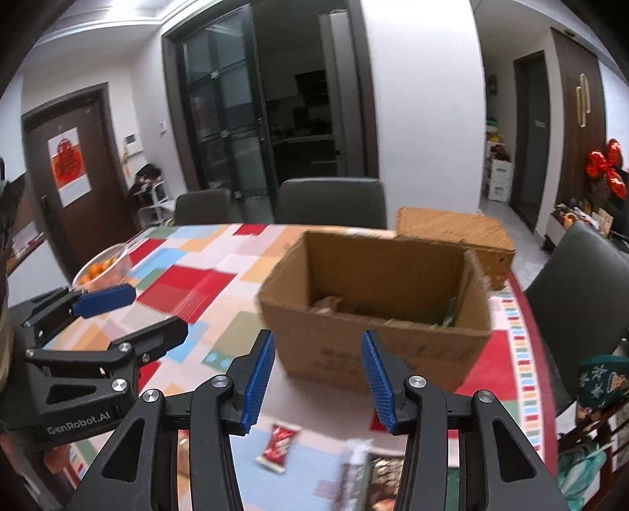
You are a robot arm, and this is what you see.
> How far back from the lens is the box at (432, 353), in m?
I'd say 0.193 meters.
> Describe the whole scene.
A black gripper with blue fingertips reaches over a table covered with a colorful patchwork cloth. On the table are an open cardboard box, a bowl of orange fruit and some small packaged items. Dark chairs stand around it, with white walls, dark doors and a glass sliding door behind.
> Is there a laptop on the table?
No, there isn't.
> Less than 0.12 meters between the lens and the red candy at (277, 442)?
No
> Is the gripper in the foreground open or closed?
The gripper is open, with its blue-tipped fingers apart.
